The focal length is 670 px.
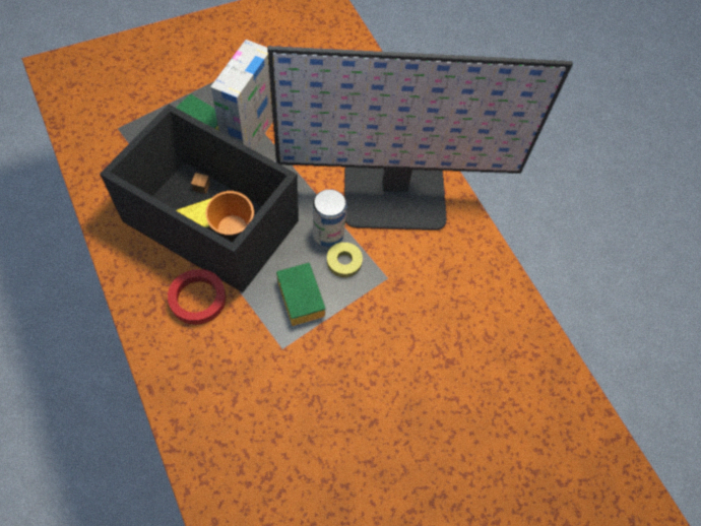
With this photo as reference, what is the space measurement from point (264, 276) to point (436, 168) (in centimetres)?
41.1

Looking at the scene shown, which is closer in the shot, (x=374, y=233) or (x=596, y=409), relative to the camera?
(x=596, y=409)

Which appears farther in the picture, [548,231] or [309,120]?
[548,231]

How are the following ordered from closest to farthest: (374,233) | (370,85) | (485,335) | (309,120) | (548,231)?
(370,85), (309,120), (485,335), (374,233), (548,231)

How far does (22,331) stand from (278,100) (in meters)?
1.350

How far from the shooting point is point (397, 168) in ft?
4.465

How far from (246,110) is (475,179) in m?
1.270

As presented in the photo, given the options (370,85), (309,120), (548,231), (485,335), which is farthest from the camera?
(548,231)

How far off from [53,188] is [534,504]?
189.8 cm

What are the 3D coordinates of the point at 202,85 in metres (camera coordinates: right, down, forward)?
(-0.343, -0.412, 1.575)

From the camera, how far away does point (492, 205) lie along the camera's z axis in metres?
2.392

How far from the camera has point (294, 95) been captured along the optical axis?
1175 mm

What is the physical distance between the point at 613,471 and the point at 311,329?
61.7cm

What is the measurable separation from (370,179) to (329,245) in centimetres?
19.0

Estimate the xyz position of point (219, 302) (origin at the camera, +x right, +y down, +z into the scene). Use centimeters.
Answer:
(-25.1, 7.5, 129.5)

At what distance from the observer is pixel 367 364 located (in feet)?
4.188

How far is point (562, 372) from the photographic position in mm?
1289

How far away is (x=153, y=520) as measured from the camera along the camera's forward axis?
1.846 metres

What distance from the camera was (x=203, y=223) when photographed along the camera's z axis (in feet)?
4.458

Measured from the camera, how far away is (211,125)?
147.2cm

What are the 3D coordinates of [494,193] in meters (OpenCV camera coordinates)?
(0.521, -0.252, 2.417)

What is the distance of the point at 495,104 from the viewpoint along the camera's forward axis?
1.189 metres
